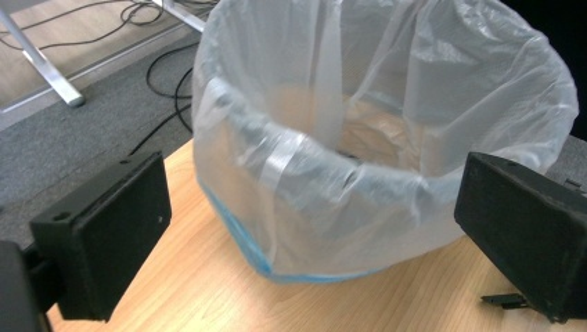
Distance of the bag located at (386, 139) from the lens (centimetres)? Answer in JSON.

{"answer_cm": 37.1}

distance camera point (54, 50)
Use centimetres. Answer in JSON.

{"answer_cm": 159.7}

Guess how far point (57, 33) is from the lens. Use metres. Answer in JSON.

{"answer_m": 1.677}

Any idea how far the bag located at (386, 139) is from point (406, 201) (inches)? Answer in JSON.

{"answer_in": 9.8}

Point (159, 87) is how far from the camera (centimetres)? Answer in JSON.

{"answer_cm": 146.8}

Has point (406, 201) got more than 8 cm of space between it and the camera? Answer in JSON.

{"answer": true}

